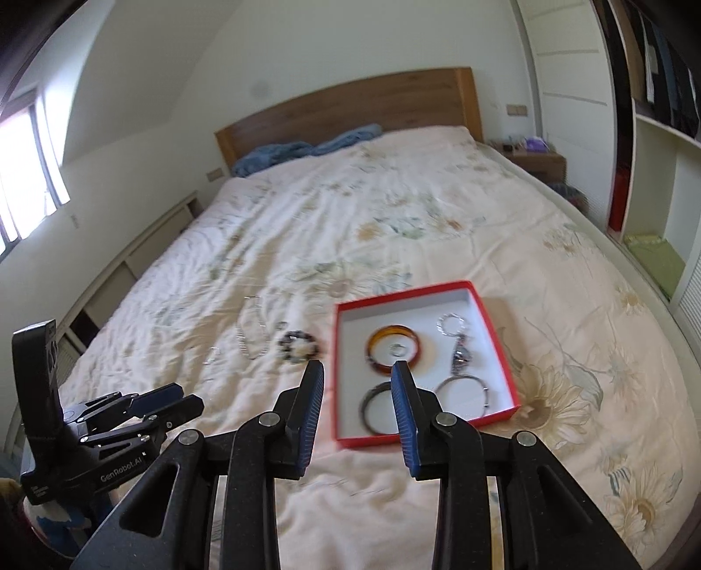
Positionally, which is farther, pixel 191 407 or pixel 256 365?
pixel 256 365

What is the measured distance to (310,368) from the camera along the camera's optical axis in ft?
0.362

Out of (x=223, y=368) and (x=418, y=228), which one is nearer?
(x=223, y=368)

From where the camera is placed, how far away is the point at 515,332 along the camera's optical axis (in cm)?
32.4

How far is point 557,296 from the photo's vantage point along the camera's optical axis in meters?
0.332

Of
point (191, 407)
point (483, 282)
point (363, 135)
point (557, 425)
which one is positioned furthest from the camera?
point (363, 135)

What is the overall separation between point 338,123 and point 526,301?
5.515 ft

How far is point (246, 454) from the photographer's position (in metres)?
0.060

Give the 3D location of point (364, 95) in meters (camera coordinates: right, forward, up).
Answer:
(0.049, 1.377, 1.305)

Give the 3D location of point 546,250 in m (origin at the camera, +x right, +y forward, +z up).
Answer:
(0.352, 0.409, 0.091)

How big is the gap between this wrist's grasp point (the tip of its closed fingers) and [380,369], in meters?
0.222

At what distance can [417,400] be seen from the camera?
91mm

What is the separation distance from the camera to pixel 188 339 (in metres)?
0.469

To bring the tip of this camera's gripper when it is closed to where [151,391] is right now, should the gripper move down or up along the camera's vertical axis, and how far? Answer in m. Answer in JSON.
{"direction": "down", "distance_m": 0.044}

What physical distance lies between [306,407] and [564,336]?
14.18 inches

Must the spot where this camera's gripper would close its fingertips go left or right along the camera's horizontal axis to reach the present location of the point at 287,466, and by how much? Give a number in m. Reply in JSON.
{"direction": "left", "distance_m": 0.020}

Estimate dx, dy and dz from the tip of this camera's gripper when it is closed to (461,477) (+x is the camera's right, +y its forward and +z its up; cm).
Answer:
(2.5, -7.6, -0.8)

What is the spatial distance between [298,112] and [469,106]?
1.139 m

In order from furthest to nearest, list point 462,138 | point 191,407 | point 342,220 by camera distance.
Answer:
1. point 462,138
2. point 342,220
3. point 191,407

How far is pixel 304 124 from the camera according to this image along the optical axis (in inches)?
60.02

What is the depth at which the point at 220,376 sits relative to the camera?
0.408 m

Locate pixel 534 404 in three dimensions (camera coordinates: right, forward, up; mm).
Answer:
(207, 249, -122)

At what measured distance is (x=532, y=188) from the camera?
63.5 cm

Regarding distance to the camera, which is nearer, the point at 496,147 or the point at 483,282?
the point at 483,282

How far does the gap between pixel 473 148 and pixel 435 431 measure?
1.382 metres

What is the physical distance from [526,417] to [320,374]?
26.9 cm

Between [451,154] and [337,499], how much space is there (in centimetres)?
127.8
